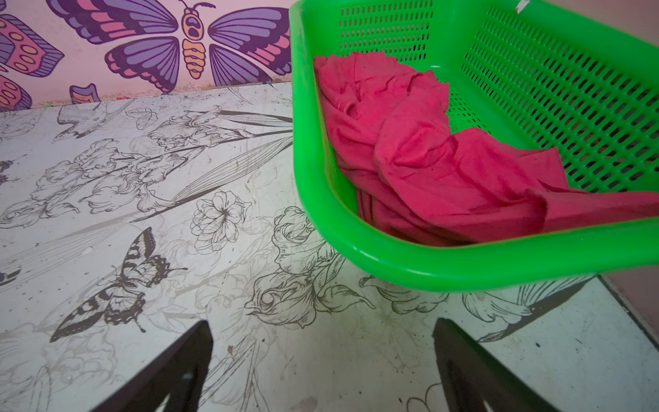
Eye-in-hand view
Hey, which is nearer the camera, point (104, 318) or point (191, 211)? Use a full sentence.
Weighing point (104, 318) against point (191, 211) for camera distance, the nearer is point (104, 318).
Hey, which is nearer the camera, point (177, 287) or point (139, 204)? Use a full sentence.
Weighing point (177, 287) against point (139, 204) for camera distance, the nearer is point (177, 287).
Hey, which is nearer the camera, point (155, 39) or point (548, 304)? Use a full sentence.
Weighing point (155, 39) against point (548, 304) for camera distance, the nearer is point (548, 304).
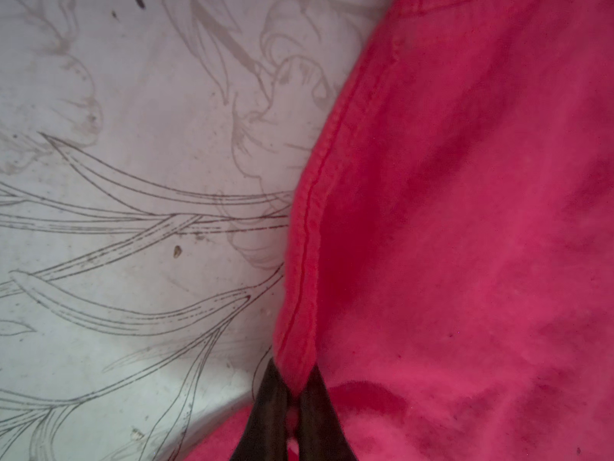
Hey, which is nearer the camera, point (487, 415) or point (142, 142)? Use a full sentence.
Weighing point (487, 415) against point (142, 142) for camera distance, the nearer is point (142, 142).
